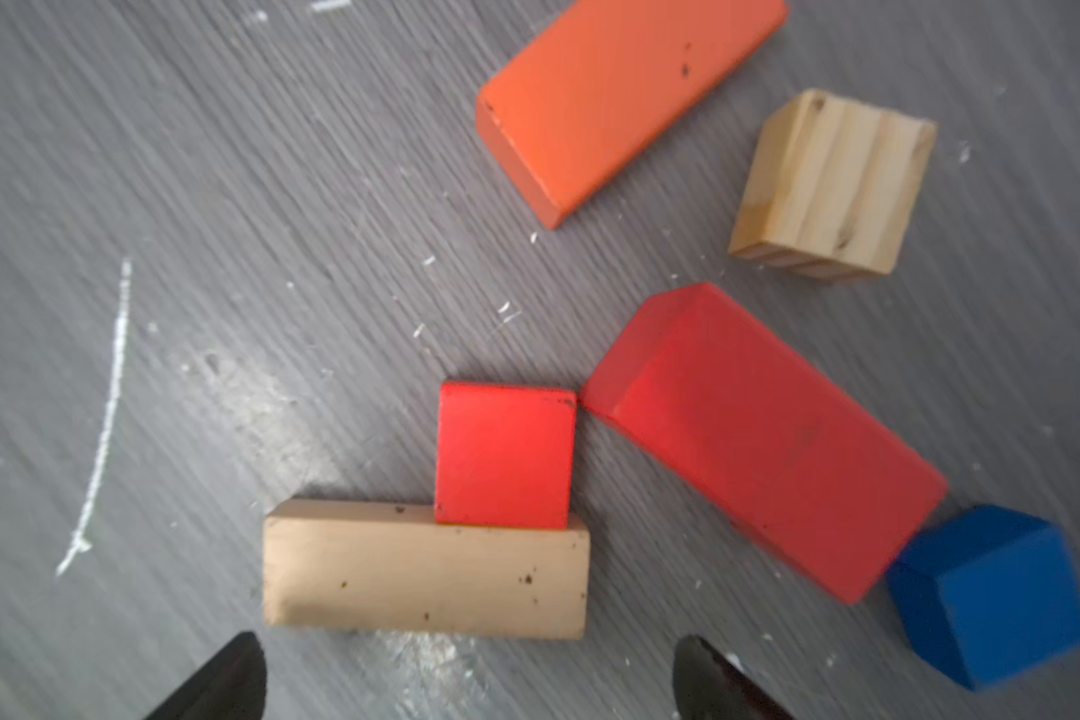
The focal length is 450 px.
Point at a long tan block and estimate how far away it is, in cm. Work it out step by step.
Location: (362, 566)
Endpoints: (264, 560), (587, 577)
Size in pixels = √((587 − 264)² + (577 − 560)²) = 323 px
Real size ≈ 7.2 cm
Distance = focal length × real size / size in pixels = 450 × 7.2 / 323 = 10.0 cm
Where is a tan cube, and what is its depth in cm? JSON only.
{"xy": [840, 159], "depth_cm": 9.1}
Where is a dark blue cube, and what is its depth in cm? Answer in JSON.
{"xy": [982, 582], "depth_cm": 9.8}
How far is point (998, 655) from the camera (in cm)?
9.9
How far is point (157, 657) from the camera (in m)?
0.121
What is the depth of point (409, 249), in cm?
10.9
